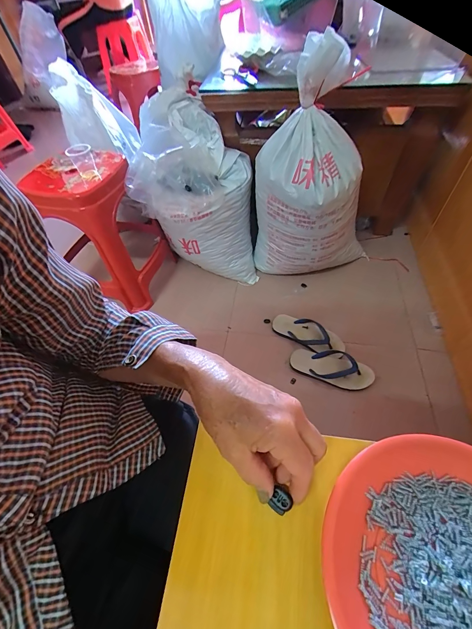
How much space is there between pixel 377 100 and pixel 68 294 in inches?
37.82

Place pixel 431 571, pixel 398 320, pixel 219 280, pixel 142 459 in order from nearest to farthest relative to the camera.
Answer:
pixel 431 571
pixel 142 459
pixel 398 320
pixel 219 280

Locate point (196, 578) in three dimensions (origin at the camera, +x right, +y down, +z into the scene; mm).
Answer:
(-33, 219, 238)

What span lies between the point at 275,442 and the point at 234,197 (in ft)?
2.724

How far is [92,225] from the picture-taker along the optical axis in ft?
2.609

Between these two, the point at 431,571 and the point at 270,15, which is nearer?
the point at 431,571

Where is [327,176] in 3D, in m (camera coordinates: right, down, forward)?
(0.240, -0.361, 0.748)

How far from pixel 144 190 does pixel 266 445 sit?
31.93 inches

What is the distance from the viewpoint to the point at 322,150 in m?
0.744

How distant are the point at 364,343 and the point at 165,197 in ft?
2.499

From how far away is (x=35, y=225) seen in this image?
227 millimetres

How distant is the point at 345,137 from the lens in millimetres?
753

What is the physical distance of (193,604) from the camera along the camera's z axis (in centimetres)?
22.9

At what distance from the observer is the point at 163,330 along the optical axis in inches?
12.51

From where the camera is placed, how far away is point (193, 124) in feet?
2.969

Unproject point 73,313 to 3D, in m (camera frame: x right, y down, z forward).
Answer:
(-0.164, -0.001, 0.290)

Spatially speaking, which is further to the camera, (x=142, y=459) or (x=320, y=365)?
(x=320, y=365)

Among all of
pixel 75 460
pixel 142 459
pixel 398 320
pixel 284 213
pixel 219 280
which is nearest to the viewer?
pixel 75 460

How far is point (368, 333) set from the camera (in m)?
0.912

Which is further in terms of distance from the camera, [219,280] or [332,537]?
[219,280]

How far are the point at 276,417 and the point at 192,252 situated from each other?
0.853m

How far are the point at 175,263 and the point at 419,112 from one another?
93.7 centimetres

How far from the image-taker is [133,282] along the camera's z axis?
0.945 meters
